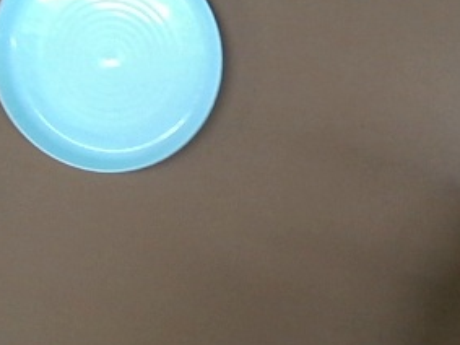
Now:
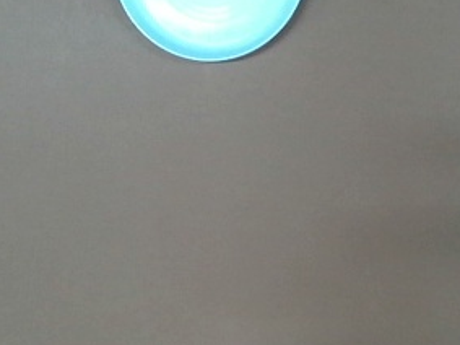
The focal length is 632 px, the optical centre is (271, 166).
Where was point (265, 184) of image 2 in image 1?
[80, 304]
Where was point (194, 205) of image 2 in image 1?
out of view
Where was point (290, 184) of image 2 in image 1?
[106, 313]
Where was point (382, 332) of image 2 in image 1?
out of view
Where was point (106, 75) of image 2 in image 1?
out of view
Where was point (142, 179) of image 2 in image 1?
out of view
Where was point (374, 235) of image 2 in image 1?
out of view
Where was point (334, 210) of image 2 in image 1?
out of view
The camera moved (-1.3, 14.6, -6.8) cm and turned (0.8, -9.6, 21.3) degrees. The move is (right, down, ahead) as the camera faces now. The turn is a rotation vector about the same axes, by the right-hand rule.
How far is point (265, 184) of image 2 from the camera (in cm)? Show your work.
Same point in image 1: (80, 304)
Lens distortion: small
Without the rotation = (80, 304) rotated by (-0.8, 9.6, -21.3) degrees = (250, 348)
Parallax in y = 348 - 184 = 164 px
Pixels from centre = 348 - 166 = 182 px
Depth = (focal length * move down - pixels from centre * move ahead) / parallax = (632 * 14.6 - 182 * (-6.8)) / 164 = (9227.2 - (-1237.6)) / 164 = 10464.8 / 164 = 63.8 cm
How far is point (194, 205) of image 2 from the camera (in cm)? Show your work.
Same point in image 1: out of view, so can't triangulate
Depth: about 64.2 cm
